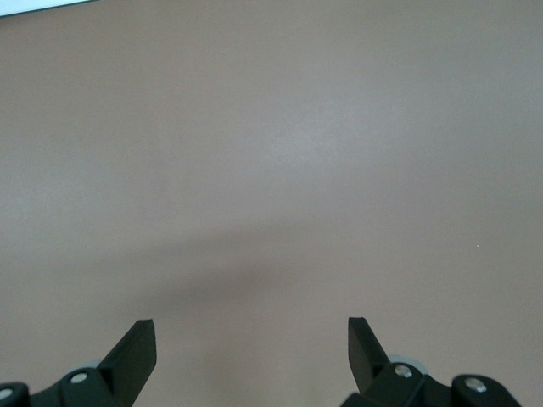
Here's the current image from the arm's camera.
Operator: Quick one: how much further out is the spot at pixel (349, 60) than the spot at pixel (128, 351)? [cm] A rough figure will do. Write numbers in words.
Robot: Forty-eight centimetres
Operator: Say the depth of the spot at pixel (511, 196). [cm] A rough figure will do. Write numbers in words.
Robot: Sixty-two centimetres
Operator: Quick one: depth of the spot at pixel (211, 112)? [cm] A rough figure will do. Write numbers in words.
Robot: Sixty-one centimetres
